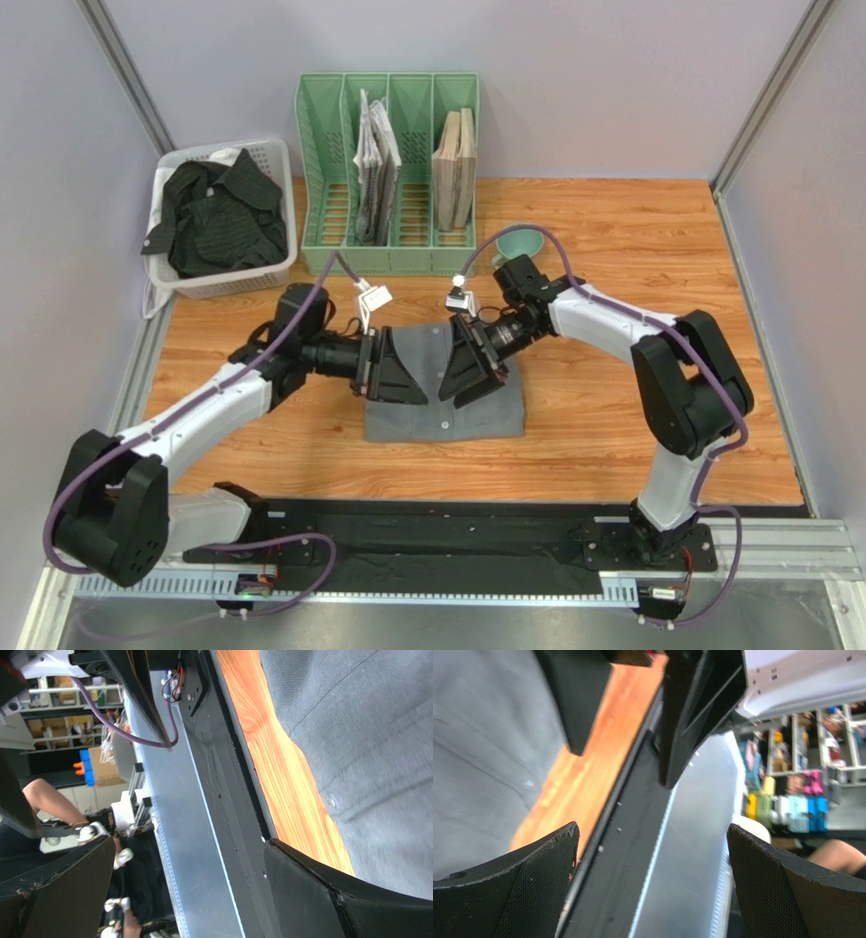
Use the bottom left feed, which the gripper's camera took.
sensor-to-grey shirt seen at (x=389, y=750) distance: 14 cm
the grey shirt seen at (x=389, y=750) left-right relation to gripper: right
